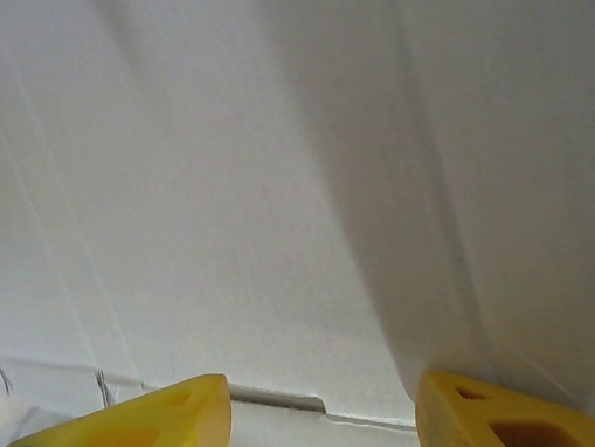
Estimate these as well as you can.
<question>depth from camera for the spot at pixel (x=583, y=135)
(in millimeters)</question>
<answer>63 mm.</answer>
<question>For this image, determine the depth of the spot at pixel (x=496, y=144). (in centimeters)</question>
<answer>7 cm.</answer>
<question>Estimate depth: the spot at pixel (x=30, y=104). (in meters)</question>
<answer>0.16 m.</answer>
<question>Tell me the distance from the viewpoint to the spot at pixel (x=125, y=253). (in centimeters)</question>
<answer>15 cm.</answer>
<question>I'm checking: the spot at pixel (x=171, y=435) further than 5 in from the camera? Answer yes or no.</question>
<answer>No.</answer>
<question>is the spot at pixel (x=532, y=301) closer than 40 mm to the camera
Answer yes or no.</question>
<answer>No.</answer>
